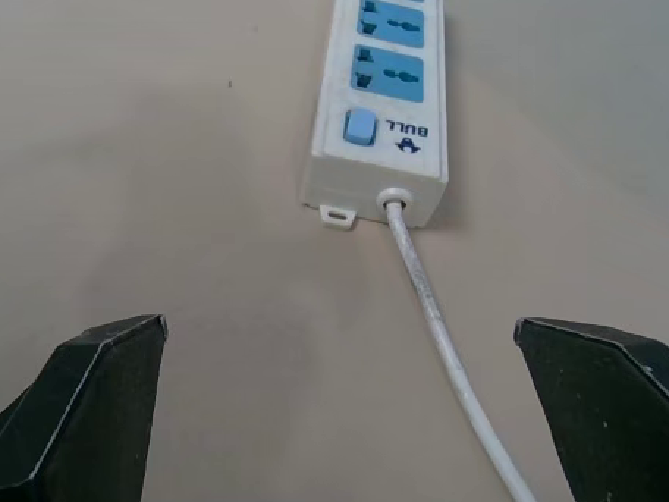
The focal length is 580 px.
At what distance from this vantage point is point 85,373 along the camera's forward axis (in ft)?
0.224

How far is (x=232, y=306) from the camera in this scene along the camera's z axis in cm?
22.0

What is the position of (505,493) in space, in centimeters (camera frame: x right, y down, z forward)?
(5.9, 8.4, 19.9)

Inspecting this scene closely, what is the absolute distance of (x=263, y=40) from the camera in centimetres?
32.0

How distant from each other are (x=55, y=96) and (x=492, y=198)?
21.2 cm

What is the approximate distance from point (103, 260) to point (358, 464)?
0.399 ft

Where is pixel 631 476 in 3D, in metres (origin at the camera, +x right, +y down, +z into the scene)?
(0.038, 0.029, 0.074)

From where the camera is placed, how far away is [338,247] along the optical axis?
9.78 inches

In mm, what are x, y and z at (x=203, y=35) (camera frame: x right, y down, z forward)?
(-71, -115, 310)

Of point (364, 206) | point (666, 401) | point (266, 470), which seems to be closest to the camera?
point (666, 401)

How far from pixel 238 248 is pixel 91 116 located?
96mm

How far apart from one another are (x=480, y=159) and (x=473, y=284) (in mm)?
81

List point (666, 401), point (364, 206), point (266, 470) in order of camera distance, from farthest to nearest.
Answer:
point (364, 206) > point (266, 470) > point (666, 401)

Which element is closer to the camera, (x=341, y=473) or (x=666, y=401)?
(x=666, y=401)

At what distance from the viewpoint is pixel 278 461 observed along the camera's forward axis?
0.610 ft

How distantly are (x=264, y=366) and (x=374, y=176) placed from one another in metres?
0.091

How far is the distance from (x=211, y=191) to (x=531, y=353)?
7.03 inches

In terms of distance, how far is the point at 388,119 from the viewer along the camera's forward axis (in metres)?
0.253

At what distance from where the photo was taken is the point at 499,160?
306 mm

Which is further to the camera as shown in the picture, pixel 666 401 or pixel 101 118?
pixel 101 118

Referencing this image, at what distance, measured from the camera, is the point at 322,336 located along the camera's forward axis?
0.723 ft

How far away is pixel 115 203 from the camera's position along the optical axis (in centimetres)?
23.5

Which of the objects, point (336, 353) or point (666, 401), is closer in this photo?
point (666, 401)
